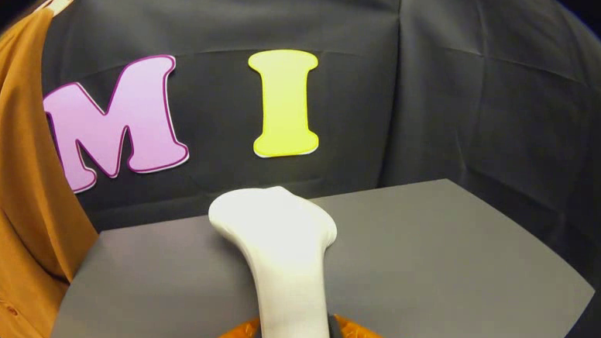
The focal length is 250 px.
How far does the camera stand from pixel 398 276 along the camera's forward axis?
171 mm

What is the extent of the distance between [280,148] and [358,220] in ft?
1.432

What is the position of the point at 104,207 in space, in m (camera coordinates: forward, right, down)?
(0.485, -0.483, 0.080)

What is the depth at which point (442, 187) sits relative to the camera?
12.59 inches

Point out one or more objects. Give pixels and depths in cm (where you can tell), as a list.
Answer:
- grey table [466,265]: 17.3 cm
- white garment steamer [283,265]

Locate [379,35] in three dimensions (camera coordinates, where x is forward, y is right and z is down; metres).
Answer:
(0.638, 0.230, -0.475)

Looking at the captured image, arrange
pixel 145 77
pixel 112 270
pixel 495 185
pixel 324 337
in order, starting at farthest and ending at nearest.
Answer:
1. pixel 495 185
2. pixel 145 77
3. pixel 112 270
4. pixel 324 337

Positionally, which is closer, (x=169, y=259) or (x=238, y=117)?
(x=169, y=259)

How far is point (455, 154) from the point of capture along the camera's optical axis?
0.659 meters

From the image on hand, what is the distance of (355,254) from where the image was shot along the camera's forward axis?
0.202m

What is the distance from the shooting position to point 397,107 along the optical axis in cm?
74.0

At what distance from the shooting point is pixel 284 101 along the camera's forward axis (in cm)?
61.8

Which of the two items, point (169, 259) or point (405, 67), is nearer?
point (169, 259)

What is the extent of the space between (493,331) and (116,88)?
716 mm

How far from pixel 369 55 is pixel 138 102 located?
0.612 m

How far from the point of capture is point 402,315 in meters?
0.134

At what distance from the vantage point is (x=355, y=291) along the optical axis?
0.527ft

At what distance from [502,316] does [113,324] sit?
308 millimetres
